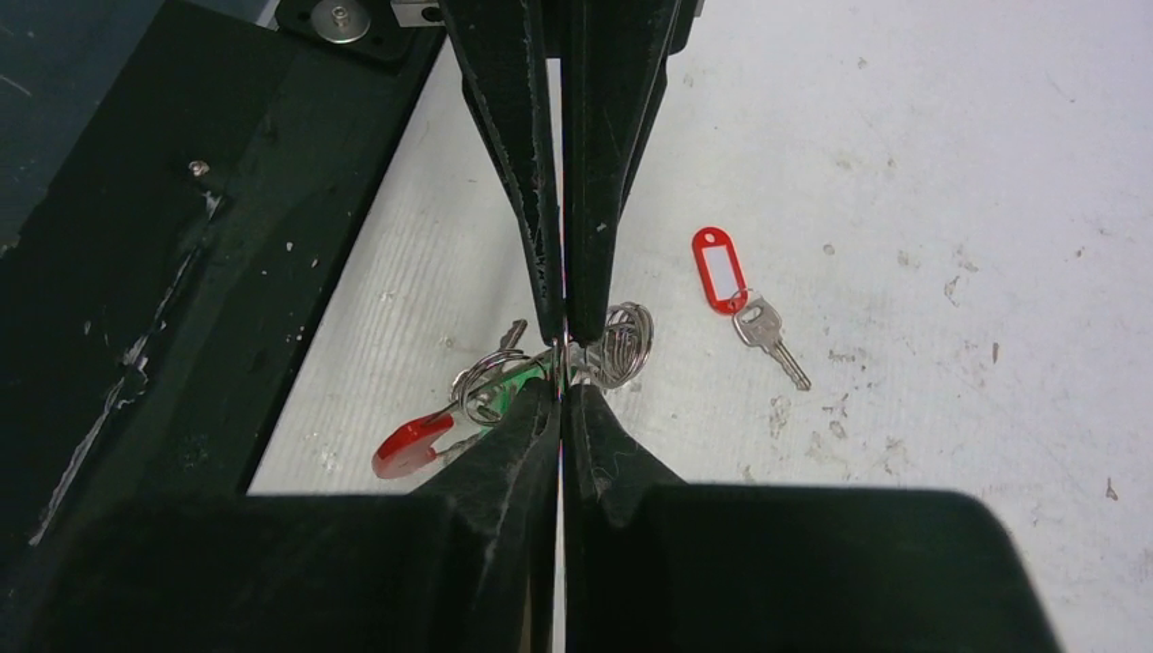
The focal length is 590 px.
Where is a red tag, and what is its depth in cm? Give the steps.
Location: (714, 252)
Endpoints: (706, 227), (733, 313)
Size in the image = √((733 − 706)² + (313 − 227)²) = 90 px
True size ≈ 4.9 cm
Depth = focal length × true size / size in the image = 590 × 4.9 / 90 = 32.1 cm
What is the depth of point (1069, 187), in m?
0.37
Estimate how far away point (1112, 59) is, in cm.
40.9
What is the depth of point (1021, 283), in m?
0.34
